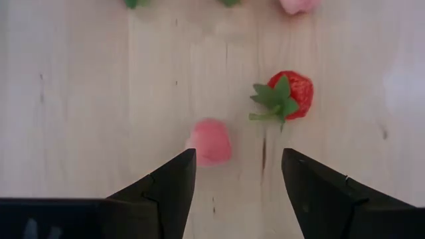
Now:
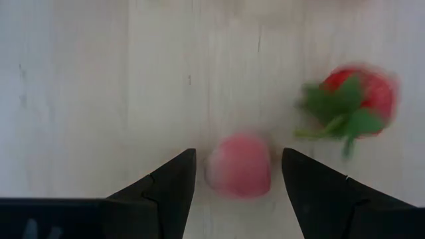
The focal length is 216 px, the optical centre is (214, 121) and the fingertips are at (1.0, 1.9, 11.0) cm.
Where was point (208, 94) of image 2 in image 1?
[189, 92]
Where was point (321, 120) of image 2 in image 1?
[266, 106]
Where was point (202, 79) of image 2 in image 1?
[185, 82]
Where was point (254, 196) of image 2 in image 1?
[222, 161]
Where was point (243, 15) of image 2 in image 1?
[215, 33]
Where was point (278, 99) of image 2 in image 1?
[239, 94]
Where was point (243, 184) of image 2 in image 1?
[212, 154]
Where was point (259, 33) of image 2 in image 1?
[226, 47]
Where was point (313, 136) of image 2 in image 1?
[261, 118]
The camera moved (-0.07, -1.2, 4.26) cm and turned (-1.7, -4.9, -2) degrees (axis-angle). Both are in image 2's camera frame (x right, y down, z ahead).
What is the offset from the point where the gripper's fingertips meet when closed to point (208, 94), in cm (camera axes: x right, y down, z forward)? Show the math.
In image 1: (189, 92)
Lens distortion: small
Corrected for the turn = (189, 92) rotated by (1.7, 4.9, 2) degrees = (209, 85)
Shift in y = 85 - 94 = -9 px, too small to triangulate
Depth ≈ 11.1 cm
Right of the camera = (x - centre x) × depth / focal length = (208 - 214) × 11.1 / 216 = -0.3 cm
Down from the camera = (y - centre y) × depth / focal length = (94 - 121) × 11.1 / 216 = -1.4 cm
From the fingertips = (right, down, depth) - fingertips = (-0.3, -1.4, 11.1) - (1.0, 1.9, 11.0) = (-1.3, -3.3, 0.1) cm
Between the fingers? no
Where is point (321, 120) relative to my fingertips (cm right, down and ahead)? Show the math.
In image 1: (266, 106)
Lens distortion: small
Corrected for the turn = (266, 106) rotated by (1.7, 4.9, 2) degrees = (287, 101)
Shift in x = 287 - 321 = -34 px
Pixels from centre = 287 - 214 = 73 px
Depth = (focal length × move right - pixels from centre × move ahead) / shift = (216 × (-0.07) - 73 × 4.26) / (-34) = (-15.12 - 310.98) / (-34) = -326.1 / (-34) = 9.6 cm
Right of the camera = (x - centre x) × depth / focal length = (321 - 214) × 9.6 / 216 = 4.8 cm
Down from the camera = (y - centre y) × depth / focal length = (120 - 121) × 9.6 / 216 = 0.0 cm
From the fingertips = (right, down, depth) - fingertips = (4.8, 0.0, 9.6) - (1.0, 1.9, 11.0) = (3.8, -1.9, -1.4) cm
Between the fingers? no
